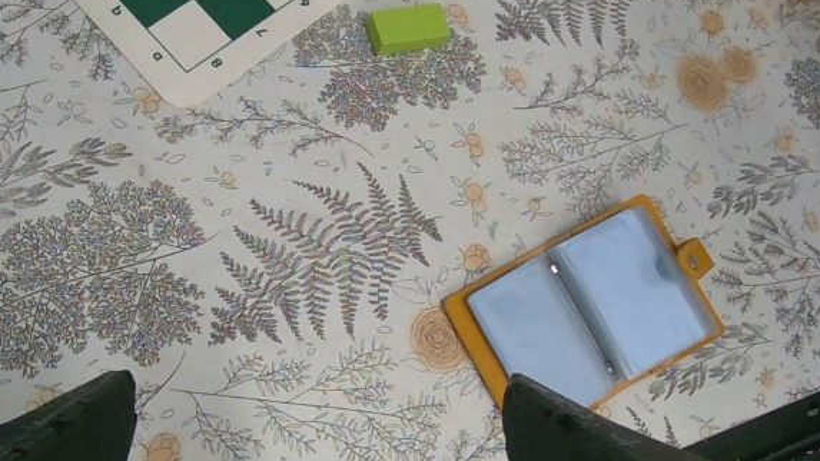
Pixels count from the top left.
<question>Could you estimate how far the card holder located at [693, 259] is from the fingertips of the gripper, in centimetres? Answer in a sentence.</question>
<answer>The straight-line distance between the gripper tips and the card holder is 32.6cm.</answer>
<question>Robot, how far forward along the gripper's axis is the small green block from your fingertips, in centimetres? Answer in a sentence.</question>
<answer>In the gripper's forward direction, the gap from the tips to the small green block measures 31.0cm.</answer>
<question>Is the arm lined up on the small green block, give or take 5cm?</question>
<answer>no</answer>
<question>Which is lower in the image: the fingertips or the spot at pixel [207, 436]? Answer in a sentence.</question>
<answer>In the image, the spot at pixel [207, 436] appears lower than the fingertips.</answer>
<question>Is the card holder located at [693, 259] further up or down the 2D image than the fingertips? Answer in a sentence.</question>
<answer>In the 2D image, the card holder located at [693, 259] appears further up.</answer>
